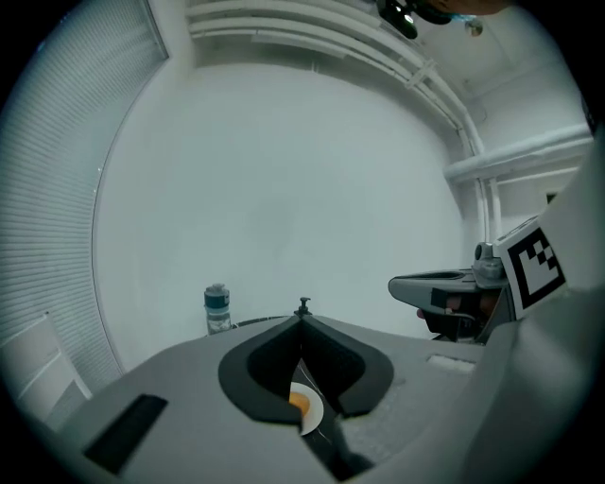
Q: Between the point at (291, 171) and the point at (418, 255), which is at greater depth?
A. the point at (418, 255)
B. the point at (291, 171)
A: A
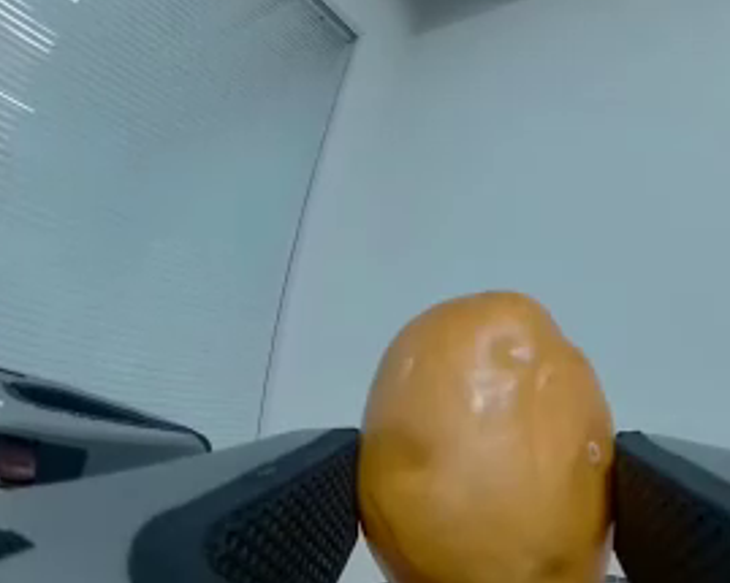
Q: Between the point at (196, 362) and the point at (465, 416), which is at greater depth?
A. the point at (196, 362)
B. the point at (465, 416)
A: A
